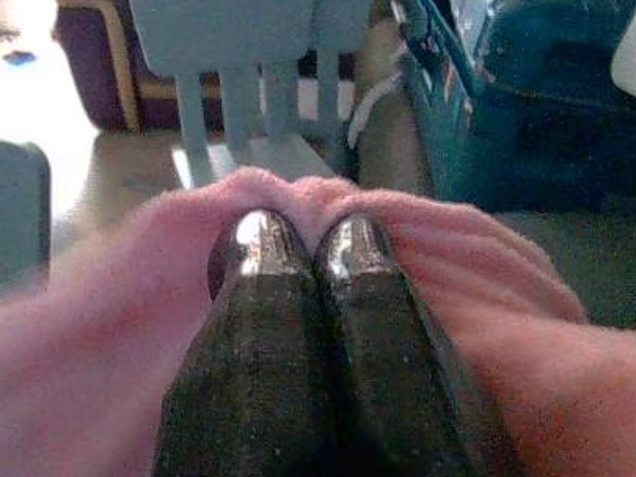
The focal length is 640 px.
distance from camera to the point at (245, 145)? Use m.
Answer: Looks like 1.409 metres.
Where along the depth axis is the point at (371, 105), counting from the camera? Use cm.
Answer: That's 130.0 centimetres.
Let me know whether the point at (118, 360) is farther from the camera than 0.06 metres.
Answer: yes
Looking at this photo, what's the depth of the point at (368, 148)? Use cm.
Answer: The depth is 122.0 centimetres.
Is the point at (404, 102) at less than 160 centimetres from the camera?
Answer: yes
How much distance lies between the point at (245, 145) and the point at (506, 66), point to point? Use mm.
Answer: About 841 millimetres apart.
